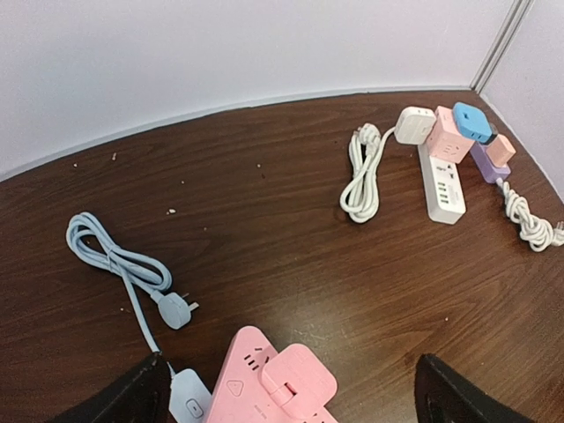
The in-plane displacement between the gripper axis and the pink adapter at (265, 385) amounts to two centimetres to the left and fifteen centimetres down.
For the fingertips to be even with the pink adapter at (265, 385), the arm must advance nine centimetres.
